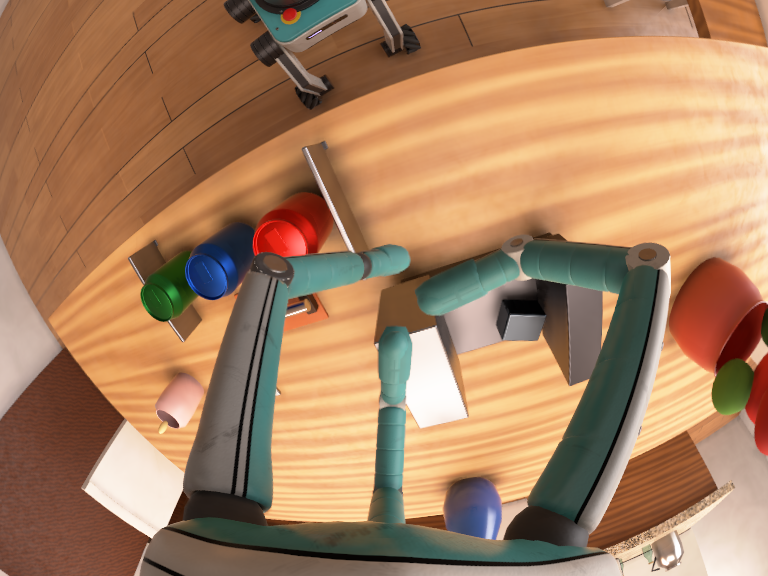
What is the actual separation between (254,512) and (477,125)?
14.08 inches

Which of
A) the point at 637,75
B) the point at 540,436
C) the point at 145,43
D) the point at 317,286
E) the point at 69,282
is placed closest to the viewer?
the point at 317,286

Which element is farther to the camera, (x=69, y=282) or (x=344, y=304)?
(x=69, y=282)

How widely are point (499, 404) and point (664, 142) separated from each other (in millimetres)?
490

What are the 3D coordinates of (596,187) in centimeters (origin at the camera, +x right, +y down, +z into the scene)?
(26.3, -12.4, 31.8)

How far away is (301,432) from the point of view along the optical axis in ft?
1.898

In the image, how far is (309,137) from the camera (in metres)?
0.319

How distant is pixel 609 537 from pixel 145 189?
9.587ft

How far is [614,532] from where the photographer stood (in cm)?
103.0

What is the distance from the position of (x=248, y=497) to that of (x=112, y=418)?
3.438 m

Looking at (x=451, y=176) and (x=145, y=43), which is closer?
(x=451, y=176)

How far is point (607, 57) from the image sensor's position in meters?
0.237

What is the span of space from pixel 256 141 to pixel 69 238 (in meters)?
1.501

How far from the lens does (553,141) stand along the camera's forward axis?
0.300m

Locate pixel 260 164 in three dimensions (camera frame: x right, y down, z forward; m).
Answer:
(-0.145, -0.145, 0.335)

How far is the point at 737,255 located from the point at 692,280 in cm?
16.5

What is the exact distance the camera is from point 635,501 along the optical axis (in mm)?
1104

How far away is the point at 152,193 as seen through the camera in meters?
1.123

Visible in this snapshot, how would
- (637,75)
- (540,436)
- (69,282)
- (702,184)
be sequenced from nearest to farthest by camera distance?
(637,75), (702,184), (540,436), (69,282)

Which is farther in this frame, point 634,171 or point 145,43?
point 145,43

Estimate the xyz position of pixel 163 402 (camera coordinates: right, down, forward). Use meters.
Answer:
(-0.399, 0.207, 0.453)

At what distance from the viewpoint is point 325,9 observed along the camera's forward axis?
1.640ft

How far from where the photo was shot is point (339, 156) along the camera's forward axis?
328 mm
